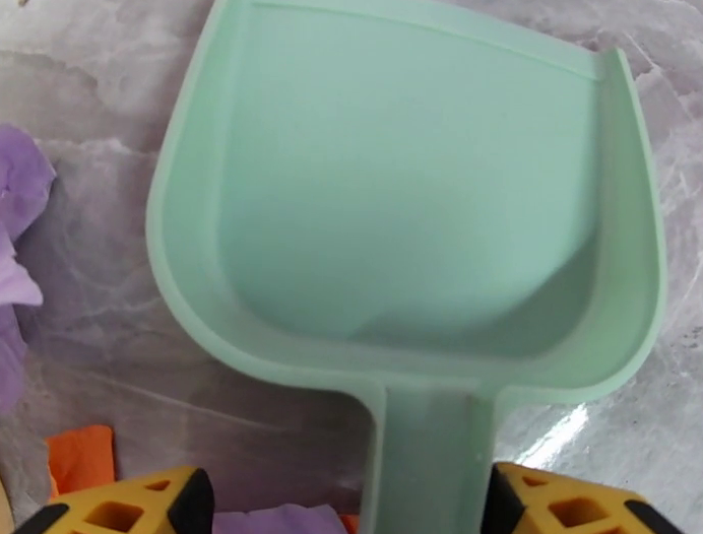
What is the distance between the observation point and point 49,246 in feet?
0.365

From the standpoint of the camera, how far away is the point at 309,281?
0.117m

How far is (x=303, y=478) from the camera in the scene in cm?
11.3

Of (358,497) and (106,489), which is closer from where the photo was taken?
(106,489)

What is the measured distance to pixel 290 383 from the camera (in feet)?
0.266

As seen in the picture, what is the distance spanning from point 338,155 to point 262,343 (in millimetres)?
56

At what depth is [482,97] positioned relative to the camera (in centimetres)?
12.4

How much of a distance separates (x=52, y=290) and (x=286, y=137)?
3.52 inches

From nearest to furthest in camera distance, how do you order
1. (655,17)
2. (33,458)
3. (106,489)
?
1. (106,489)
2. (33,458)
3. (655,17)

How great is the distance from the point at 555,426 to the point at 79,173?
17.4 cm

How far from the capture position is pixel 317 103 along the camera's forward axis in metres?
0.120

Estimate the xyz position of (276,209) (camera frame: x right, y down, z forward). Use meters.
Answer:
(-0.021, -0.016, 0.117)

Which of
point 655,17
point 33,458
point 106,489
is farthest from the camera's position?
point 655,17

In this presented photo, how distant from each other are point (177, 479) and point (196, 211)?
0.224 ft

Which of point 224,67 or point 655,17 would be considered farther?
point 655,17

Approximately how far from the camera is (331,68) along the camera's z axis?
0.121 m

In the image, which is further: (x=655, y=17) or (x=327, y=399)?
(x=655, y=17)

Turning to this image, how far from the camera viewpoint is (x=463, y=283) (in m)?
0.120

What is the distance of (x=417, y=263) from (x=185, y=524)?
0.089m

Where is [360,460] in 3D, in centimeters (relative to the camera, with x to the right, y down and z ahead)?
(0.3, 5.6, 11.5)

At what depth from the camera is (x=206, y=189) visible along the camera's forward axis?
0.375 ft

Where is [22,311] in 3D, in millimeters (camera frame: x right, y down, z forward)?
(-110, 14, 109)

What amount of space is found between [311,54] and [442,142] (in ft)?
0.162
